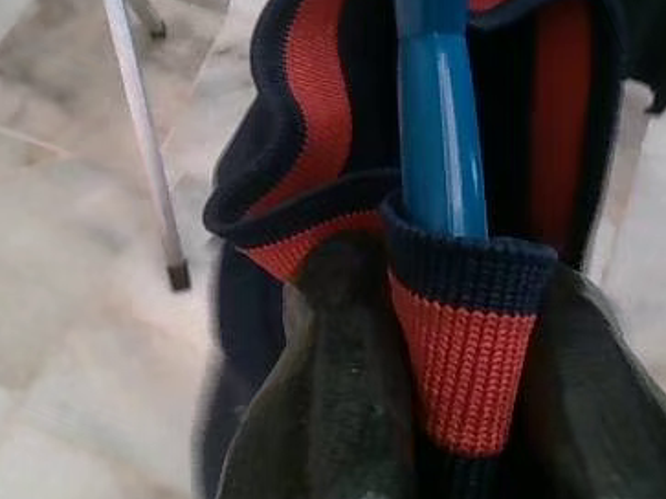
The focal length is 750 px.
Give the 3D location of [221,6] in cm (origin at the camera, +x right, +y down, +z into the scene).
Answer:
(-18.3, -39.6, 119.8)

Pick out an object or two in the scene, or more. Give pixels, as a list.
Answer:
- blue hanger [433,35]

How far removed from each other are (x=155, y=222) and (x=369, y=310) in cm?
90.7

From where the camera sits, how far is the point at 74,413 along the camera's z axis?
0.818 meters

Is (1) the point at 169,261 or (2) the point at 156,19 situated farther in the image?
(2) the point at 156,19

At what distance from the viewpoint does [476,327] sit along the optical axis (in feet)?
0.202

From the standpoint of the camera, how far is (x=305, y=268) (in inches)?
3.37

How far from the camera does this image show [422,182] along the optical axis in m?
0.069

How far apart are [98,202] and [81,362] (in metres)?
0.218

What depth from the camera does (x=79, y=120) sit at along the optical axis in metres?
1.039

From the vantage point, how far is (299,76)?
9.8 centimetres

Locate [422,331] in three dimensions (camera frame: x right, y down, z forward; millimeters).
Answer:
(8, 7, 64)

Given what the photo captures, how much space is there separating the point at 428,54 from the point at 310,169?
0.034 m

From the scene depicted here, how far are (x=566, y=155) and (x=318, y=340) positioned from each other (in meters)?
0.042

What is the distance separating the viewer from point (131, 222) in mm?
946

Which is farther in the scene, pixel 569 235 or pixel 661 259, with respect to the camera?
pixel 661 259

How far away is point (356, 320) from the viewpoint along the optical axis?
0.069 m

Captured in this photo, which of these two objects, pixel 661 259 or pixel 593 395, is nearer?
pixel 593 395
